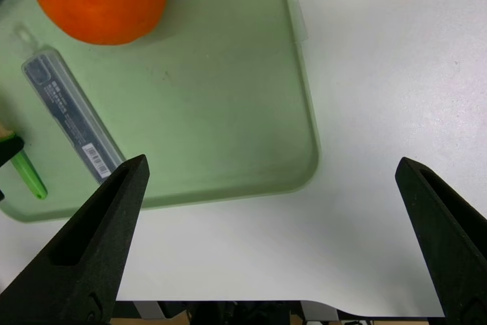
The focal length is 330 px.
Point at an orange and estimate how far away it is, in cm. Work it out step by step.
Pixel: (103, 18)
Opposite edges: (53, 22), (158, 22)
Size in the image = 158 - 53 = 105 px
Real size ≈ 6.1 cm
Distance = focal length * real size / size in the image = 330 * 6.1 / 105 = 19.2 cm
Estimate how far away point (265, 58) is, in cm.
23.5
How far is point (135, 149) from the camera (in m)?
0.303
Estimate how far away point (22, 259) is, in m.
0.447
